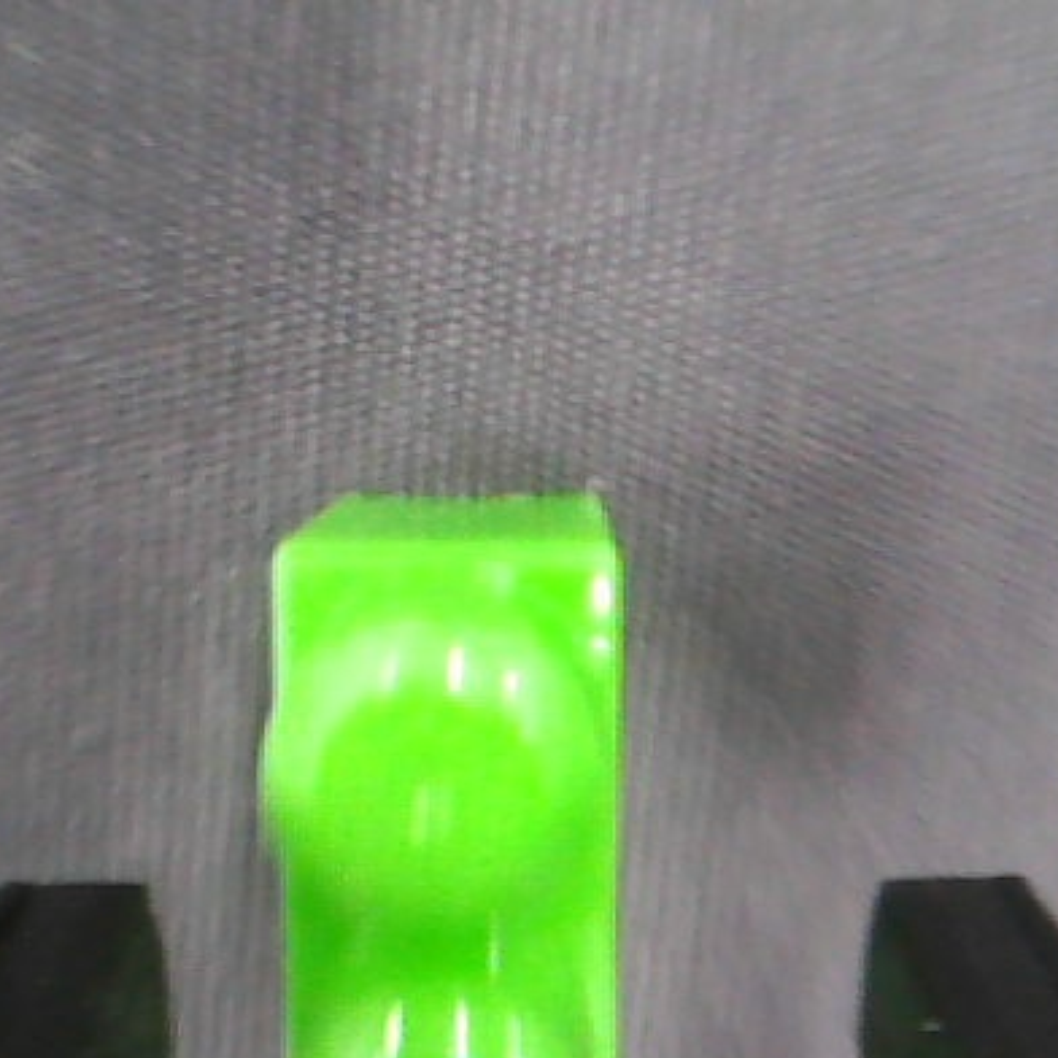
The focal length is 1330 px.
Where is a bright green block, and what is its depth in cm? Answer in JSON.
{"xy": [441, 743], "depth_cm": 10.1}
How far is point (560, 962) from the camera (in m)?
0.114
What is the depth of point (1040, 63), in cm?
13.3
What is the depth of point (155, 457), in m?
0.145
